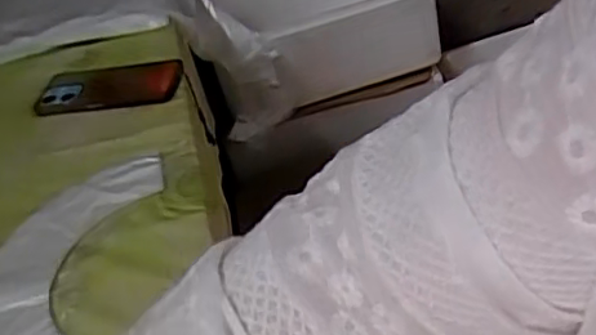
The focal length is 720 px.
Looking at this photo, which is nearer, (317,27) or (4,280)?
(4,280)

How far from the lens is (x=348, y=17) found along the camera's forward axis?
3.862 ft

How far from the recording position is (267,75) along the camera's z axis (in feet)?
3.812

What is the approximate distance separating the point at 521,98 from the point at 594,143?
0.034 m

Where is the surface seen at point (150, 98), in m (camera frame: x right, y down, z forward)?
(-0.162, -0.076, 0.795)

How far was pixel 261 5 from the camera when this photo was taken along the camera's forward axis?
1.378 m

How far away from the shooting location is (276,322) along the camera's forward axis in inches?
12.16

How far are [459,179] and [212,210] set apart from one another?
40.5 centimetres

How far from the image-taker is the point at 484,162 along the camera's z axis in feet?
0.842

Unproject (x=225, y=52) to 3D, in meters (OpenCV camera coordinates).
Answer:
(-0.110, -0.175, 1.086)

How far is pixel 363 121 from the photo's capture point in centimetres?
124.8

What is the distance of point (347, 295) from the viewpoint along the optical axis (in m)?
0.294

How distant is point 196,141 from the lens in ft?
2.380

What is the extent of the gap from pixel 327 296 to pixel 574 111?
126 mm

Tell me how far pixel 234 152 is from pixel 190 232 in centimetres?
57.4

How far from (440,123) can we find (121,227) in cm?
41.0

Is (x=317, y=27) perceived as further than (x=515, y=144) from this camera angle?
Yes

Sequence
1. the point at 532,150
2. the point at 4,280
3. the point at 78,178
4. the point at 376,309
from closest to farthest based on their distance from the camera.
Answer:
the point at 532,150 → the point at 376,309 → the point at 4,280 → the point at 78,178

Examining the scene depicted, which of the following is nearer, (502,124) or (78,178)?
(502,124)

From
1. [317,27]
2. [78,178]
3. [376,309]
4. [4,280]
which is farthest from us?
[317,27]

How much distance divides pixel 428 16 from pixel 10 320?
0.876m

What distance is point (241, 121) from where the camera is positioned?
3.849 feet

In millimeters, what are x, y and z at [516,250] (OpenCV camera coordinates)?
(78, 30, 252)
